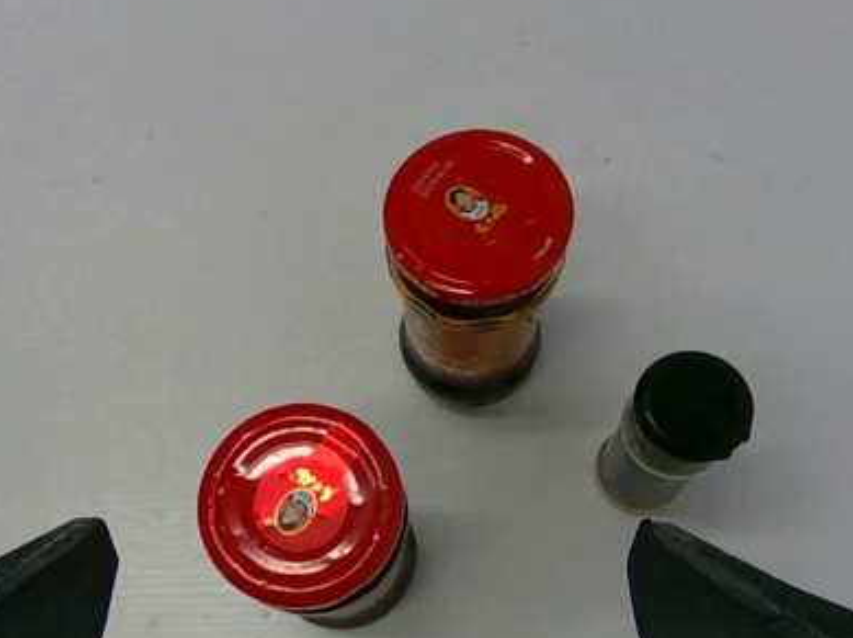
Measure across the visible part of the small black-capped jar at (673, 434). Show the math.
Real size ≈ 3.5 cm
Endpoints: (634, 395), (707, 468)
Apparent size = sqrt((707 - 634)^2 + (468 - 395)^2) = 103 px
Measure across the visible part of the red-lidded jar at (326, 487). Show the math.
Real size ≈ 6.3 cm
Endpoints: (268, 604), (359, 422)
Apparent size = sqrt((359 - 268)^2 + (604 - 422)^2) = 203 px
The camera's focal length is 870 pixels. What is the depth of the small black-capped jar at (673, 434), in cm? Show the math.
Depth = focal length * real size / apparent size = 870 * 3.5 / 103 = 29.6 cm
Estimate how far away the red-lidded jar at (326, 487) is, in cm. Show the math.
Depth = focal length * real size / apparent size = 870 * 6.3 / 203 = 27.0 cm
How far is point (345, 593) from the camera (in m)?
0.264
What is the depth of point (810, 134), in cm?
43.9
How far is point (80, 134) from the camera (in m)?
0.477
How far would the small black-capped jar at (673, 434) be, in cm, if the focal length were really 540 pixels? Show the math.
Depth = focal length * real size / apparent size = 540 * 3.5 / 103 = 18.3 cm
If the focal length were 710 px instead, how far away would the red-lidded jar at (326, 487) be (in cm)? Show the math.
Depth = focal length * real size / apparent size = 710 * 6.3 / 203 = 22.0 cm
